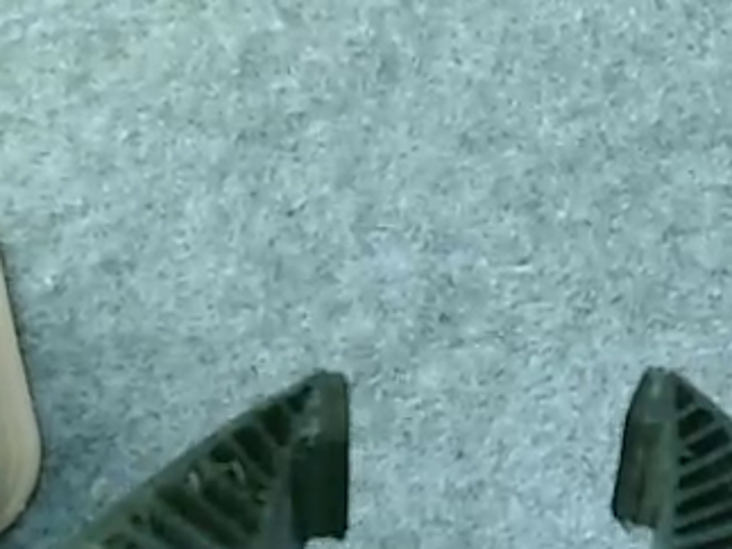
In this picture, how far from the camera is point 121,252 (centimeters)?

Point 121,252 sits 21.4cm from the camera.

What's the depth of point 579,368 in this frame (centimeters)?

The z-distance from the camera to point 579,368 is 20.7cm.

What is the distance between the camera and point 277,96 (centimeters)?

The distance between the lens and point 277,96 is 21.6cm.

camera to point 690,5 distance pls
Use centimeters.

Along the camera's viewing axis, point 690,5 is 21.5cm out.

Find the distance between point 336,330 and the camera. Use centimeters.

Point 336,330 sits 21.0cm from the camera.

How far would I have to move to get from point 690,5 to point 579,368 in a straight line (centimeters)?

The estimated distance from point 579,368 to point 690,5 is 8.2cm.

